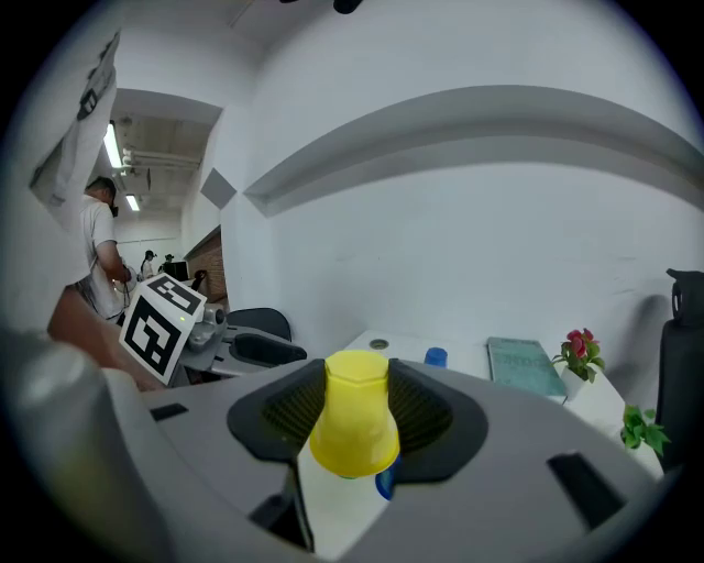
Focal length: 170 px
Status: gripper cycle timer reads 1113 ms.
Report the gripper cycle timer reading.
The gripper cycle timer reads 1113 ms.

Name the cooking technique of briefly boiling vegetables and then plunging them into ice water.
Blanching

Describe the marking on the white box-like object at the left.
It has black square markers with blocky white patterns inside them.

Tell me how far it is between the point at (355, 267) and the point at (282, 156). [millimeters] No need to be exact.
565 millimetres

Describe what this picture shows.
A gripper holds an upside-down yellow cup above a white table with a teal book and potted plants, while a person stands in a room beyond an opening on the left.

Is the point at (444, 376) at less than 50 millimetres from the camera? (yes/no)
no

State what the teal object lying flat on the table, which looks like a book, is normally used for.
Reading

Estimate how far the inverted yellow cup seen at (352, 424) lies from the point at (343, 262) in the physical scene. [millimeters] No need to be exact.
618 millimetres

